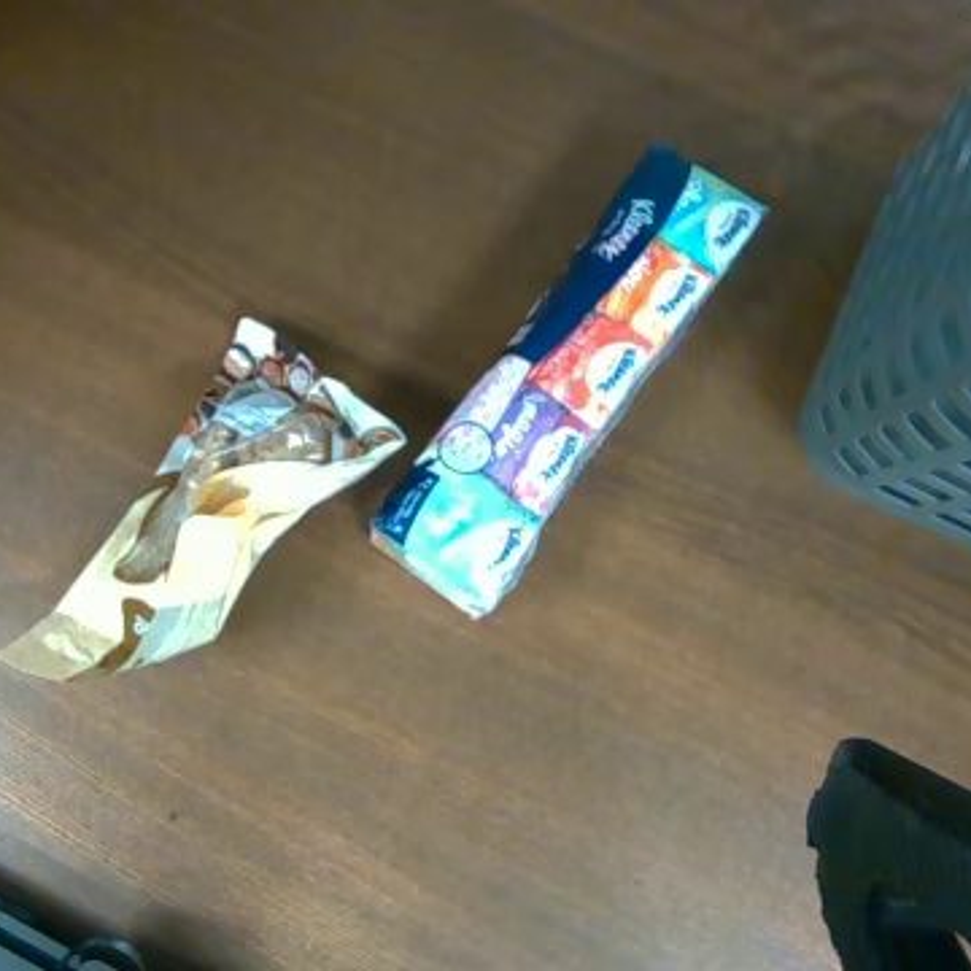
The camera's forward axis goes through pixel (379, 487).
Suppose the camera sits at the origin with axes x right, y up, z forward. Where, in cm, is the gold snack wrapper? -4.7, 2.3, 43.3
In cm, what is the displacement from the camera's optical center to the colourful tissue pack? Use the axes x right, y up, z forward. 4.6, -0.6, 42.1
